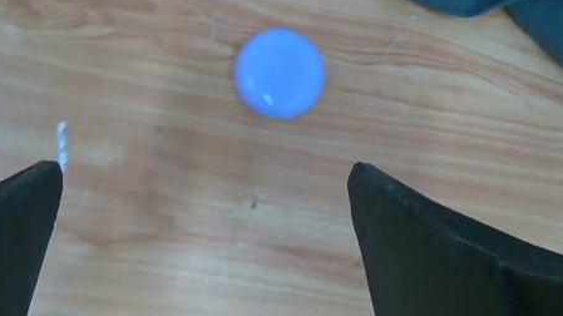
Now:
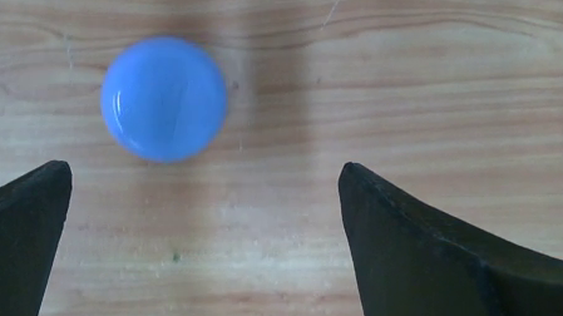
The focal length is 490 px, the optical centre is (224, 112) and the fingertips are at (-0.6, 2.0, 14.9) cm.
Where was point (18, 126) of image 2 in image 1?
[162, 72]
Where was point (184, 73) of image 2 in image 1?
[301, 57]
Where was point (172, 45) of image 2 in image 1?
[295, 37]
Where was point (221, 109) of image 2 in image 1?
[318, 91]
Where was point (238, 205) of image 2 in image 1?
[309, 171]
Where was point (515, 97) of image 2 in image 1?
[504, 134]
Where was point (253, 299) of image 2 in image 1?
[305, 253]
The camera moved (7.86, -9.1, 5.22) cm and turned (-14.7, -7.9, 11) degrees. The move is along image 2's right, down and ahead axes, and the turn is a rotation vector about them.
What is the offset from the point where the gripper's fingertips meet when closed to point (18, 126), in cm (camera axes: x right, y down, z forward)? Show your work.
Match in image 1: (162, 72)
Lens distortion: small
With the camera's turn undone = (162, 72) rotated by (14.7, 7.9, -11) degrees = (209, -52)
Parallax in x = 209 - 18 = 191 px
Pixels from centre = 209 - 224 = -15 px
Depth = (focal length * move right - pixels from centre * move ahead) / parallax = (490 * 7.86 - (-15) * 5.22) / 191 = (3851.4 - (-78.3)) / 191 = 3929.7 / 191 = 20.6 cm
Right of the camera = (x - centre x) * depth / focal length = (18 - 224) * 20.6 / 490 = -8.7 cm
Down from the camera = (y - centre y) * depth / focal length = (126 - 112) * 20.6 / 490 = 0.6 cm
From the fingertips = (right, down, depth) - fingertips = (-8.7, 0.6, 20.6) - (-0.6, 2.0, 14.9) = (-8.1, -1.4, 5.7) cm
Would closing now pinch that exact spot? no
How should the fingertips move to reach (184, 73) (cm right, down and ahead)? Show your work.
Match in image 1: (301, 57)
Lens distortion: small
With the camera's turn undone = (301, 57) rotated by (14.7, 7.9, -11) degrees = (354, -103)
Parallax in y = -103 - 73 = -176 px
Pixels from centre = -103 - 112 = -215 px
Depth = (focal length * move down - pixels from centre * move ahead) / parallax = (490 * (-9.1) - (-215) * 5.22) / (-176) = (-4459 - (-1122.3)) / (-176) = -3336.7 / (-176) = 19.0 cm
Right of the camera = (x - centre x) * depth / focal length = (184 - 224) * 19.0 / 490 = -1.6 cm
Down from the camera = (y - centre y) * depth / focal length = (73 - 112) * 19.0 / 490 = -1.5 cm
From the fingertips = (right, down, depth) - fingertips = (-1.6, -1.5, 19.0) - (-0.6, 2.0, 14.9) = (-1.0, -3.5, 4.1) cm
Would closing now pinch that exact spot? no
